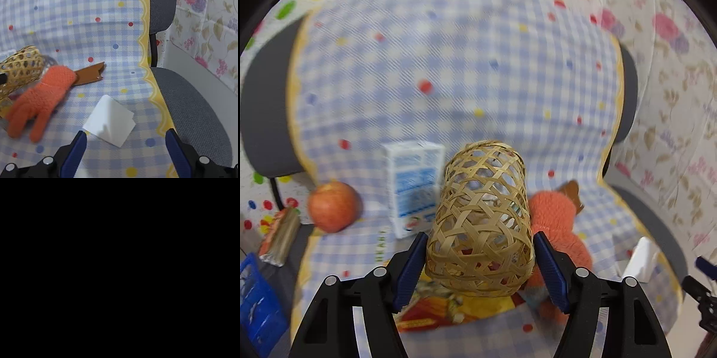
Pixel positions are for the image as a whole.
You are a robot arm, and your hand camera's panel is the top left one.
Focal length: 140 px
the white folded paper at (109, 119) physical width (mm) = 66
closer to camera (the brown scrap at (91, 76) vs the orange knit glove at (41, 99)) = orange knit glove
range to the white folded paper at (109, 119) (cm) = 20
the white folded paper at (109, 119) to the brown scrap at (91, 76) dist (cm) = 15
